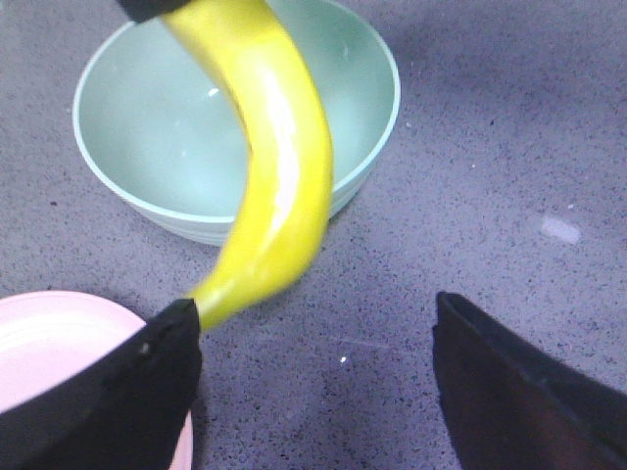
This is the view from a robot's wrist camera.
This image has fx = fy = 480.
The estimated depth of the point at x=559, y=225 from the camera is 350 millimetres.
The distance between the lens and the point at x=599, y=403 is 67 millimetres.
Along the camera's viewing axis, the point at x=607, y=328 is 310 millimetres out.
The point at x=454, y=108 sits 413 millimetres from the camera.
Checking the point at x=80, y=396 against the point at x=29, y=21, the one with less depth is the point at x=80, y=396.
